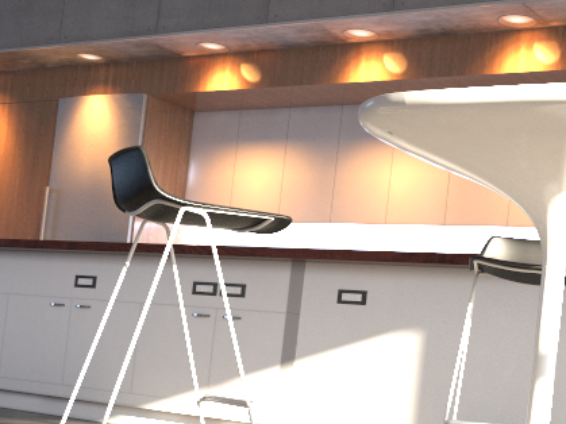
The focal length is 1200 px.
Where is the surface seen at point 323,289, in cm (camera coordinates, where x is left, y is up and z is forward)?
(-19, -37, 570)

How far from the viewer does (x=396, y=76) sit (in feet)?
27.0

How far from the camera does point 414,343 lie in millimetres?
5353

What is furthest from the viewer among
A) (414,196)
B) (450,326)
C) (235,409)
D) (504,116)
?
(414,196)

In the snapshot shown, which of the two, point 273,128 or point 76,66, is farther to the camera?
point 76,66

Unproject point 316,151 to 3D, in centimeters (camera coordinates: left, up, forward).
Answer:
(-26, 45, 918)

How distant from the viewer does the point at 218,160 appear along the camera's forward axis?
974 cm

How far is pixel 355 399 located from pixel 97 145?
4.79 meters

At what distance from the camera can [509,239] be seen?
355 cm

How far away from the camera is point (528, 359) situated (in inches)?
197

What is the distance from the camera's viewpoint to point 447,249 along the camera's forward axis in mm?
8633

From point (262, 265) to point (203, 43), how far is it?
3.41 metres

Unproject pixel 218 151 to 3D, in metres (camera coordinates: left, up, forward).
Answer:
(0.52, 0.47, 9.76)

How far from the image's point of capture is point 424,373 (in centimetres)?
529

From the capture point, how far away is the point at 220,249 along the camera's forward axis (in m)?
5.95

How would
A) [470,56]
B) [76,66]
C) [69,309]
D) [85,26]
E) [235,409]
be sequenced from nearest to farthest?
[235,409], [69,309], [470,56], [85,26], [76,66]

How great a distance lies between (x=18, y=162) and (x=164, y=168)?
1.43 meters

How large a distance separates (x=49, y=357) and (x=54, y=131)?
3.76 meters

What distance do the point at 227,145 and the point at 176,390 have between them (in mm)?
3876

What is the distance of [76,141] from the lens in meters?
9.84

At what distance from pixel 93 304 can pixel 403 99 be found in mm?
4334

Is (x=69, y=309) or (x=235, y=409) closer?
(x=235, y=409)

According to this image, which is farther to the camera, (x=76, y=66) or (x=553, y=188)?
(x=76, y=66)
